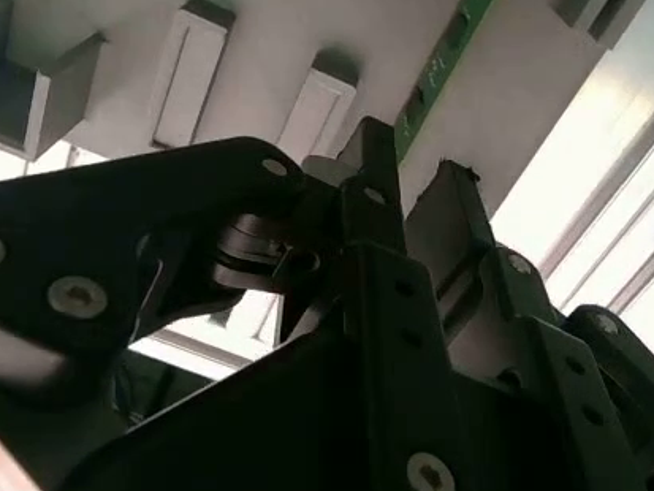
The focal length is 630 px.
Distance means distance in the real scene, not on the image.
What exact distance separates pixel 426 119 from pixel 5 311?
181 millimetres

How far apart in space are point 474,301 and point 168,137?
15.1 centimetres

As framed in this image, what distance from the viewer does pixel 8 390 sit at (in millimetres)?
72

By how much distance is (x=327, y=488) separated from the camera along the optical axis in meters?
0.069

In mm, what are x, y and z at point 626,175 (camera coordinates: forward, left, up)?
(240, -119, 28)

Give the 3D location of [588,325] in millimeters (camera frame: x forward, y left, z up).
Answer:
(118, -50, -15)

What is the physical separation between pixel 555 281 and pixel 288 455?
0.746ft

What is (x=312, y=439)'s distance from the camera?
7.4 centimetres

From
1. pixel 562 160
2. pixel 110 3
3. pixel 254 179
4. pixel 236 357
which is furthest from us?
pixel 236 357

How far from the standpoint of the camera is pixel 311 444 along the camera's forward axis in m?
0.073

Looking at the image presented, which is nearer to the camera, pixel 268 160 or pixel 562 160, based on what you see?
pixel 268 160

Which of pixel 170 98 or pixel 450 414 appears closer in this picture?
pixel 450 414

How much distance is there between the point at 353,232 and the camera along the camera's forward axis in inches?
4.21

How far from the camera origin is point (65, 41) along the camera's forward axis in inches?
8.88

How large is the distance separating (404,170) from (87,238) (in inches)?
6.72

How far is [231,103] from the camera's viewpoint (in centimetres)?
23.1

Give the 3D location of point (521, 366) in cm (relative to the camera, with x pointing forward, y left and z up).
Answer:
(9.6, -3.0, -1.9)

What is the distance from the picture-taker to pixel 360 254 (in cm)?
9.7

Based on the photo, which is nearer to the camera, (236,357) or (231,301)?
(231,301)

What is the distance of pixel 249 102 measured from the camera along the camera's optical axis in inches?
9.05

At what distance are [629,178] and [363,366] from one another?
202 millimetres

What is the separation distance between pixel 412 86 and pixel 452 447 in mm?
166

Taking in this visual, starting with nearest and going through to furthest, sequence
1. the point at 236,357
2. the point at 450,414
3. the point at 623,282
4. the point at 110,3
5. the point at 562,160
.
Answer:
the point at 450,414 → the point at 110,3 → the point at 562,160 → the point at 623,282 → the point at 236,357
